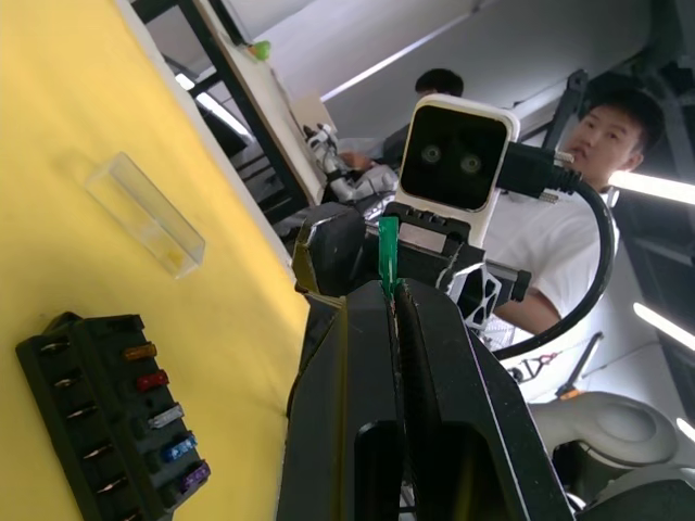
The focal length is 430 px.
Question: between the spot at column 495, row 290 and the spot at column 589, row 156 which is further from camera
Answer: The spot at column 589, row 156

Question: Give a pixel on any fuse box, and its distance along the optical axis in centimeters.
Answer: column 108, row 423, 18 cm

